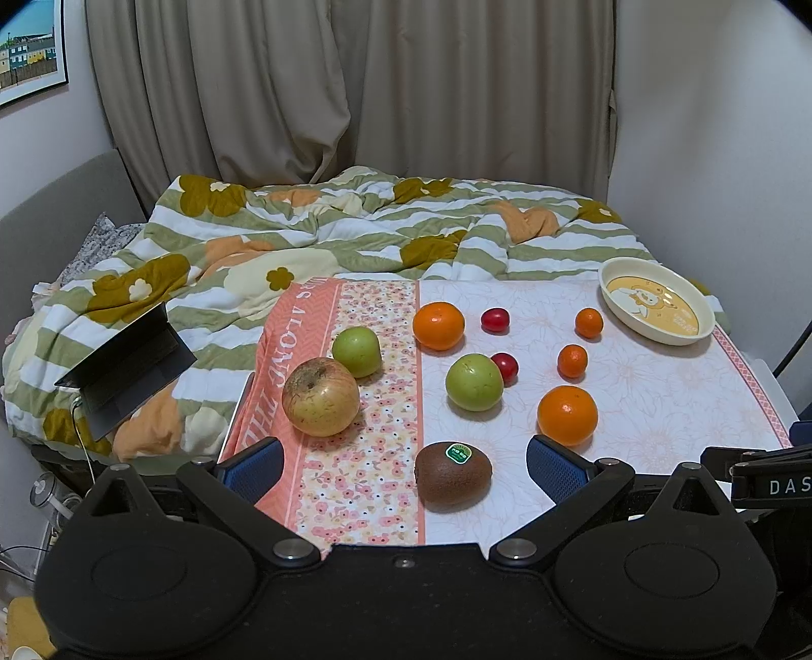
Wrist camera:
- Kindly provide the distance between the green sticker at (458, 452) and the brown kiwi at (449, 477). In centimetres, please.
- 2 cm
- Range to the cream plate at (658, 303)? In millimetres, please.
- 483 mm
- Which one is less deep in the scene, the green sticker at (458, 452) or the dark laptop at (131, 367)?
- the green sticker
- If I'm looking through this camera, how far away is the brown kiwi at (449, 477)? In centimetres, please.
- 28 cm
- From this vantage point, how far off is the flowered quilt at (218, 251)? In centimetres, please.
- 92 cm
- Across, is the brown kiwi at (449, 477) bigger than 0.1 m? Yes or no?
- no
